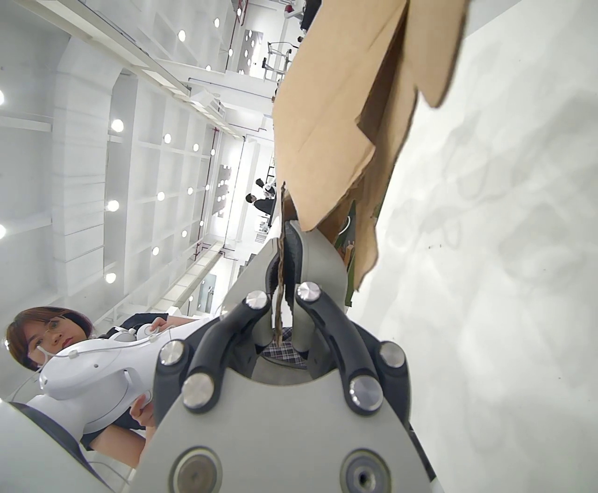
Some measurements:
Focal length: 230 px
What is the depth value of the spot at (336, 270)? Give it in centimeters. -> approximately 9.4 centimeters
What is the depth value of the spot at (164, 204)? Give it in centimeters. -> approximately 539.9 centimeters
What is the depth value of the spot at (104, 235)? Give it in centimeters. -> approximately 413.0 centimeters
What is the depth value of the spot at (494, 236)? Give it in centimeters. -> approximately 24.5 centimeters
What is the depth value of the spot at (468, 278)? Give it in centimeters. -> approximately 26.8 centimeters
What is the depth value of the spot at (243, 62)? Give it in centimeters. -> approximately 593.0 centimeters
